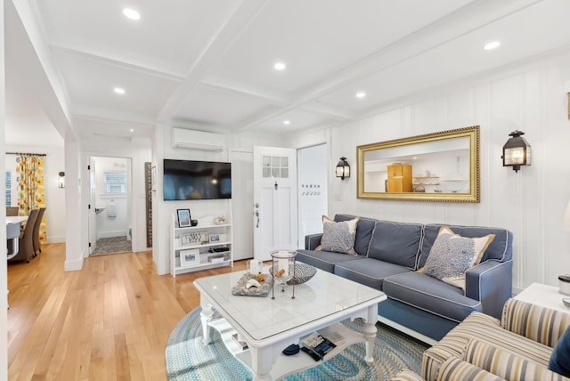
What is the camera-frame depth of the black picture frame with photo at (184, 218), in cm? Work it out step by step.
Edges: (183, 208), (183, 227)
Real size across the line of sight: about 29.8 cm
Apparent size = 227 - 208 = 19 px
Focal length: about 270 px
Depth = focal length * real size / apparent size = 270 * 29.8 / 19 = 423.5 cm
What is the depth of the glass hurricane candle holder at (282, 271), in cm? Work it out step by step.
Edges: (273, 251), (274, 298)
Real size across the line of sight: about 36.8 cm
Apparent size = sqrt((274 - 273)^2 + (298 - 251)^2) = 47 px
Depth = focal length * real size / apparent size = 270 * 36.8 / 47 = 211.4 cm
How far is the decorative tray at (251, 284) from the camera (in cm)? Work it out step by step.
Edges: (232, 286), (271, 288)
Real size across the line of sight: about 28.4 cm
Apparent size = sqrt((271 - 232)^2 + (288 - 286)^2) = 39 px
Depth = focal length * real size / apparent size = 270 * 28.4 / 39 = 196.6 cm
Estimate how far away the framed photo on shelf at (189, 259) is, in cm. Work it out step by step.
Edges: (179, 258), (199, 258)
Real size across the line of sight: about 30.8 cm
Apparent size = 199 - 179 = 20 px
Depth = focal length * real size / apparent size = 270 * 30.8 / 20 = 415.8 cm
